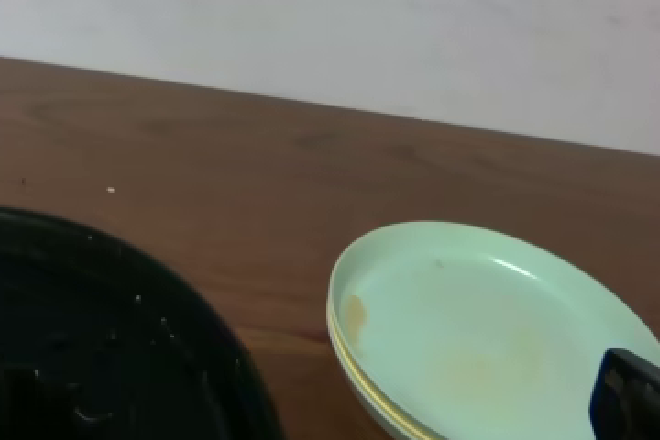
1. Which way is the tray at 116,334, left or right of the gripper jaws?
left
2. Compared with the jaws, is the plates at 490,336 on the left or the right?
right
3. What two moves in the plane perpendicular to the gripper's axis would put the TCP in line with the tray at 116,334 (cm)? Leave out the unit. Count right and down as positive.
(-9.7, 13.9)
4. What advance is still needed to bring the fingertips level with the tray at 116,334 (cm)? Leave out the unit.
18.8
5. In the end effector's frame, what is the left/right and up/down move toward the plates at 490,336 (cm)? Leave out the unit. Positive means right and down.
(11.9, 16.3)
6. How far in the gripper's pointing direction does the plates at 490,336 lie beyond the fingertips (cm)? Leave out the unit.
21.7
